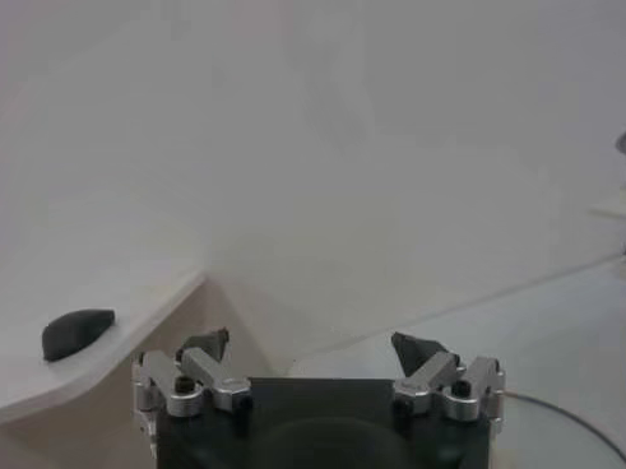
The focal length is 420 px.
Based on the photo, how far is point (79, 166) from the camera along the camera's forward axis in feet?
2.136

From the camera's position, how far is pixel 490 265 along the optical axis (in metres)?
0.645

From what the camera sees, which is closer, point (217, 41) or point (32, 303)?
point (217, 41)

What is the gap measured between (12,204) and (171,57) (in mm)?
370

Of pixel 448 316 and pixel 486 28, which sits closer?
pixel 486 28

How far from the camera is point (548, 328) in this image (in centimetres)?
53.0

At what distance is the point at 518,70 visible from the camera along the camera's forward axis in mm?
575

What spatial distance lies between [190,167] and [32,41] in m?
0.296

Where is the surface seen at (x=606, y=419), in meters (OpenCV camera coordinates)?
(0.257, 0.163, 0.375)

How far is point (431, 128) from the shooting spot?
1.971 feet

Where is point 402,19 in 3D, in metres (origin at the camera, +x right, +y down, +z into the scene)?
(0.119, -0.288, 0.567)

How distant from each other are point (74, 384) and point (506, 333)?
50.3 centimetres

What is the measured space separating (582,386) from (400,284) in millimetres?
283

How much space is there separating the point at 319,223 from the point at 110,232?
34.7cm

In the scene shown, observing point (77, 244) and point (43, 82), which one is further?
point (77, 244)

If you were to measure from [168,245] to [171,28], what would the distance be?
0.326 meters

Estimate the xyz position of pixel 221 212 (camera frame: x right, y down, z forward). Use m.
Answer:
(-0.145, -0.035, 0.656)

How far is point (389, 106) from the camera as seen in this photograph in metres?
0.597

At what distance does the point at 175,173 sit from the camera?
0.645m

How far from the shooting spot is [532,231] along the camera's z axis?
0.627 meters

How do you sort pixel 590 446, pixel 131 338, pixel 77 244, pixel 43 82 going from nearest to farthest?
1. pixel 590 446
2. pixel 131 338
3. pixel 43 82
4. pixel 77 244

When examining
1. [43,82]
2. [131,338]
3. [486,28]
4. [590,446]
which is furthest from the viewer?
[43,82]

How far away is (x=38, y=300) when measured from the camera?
0.721 metres
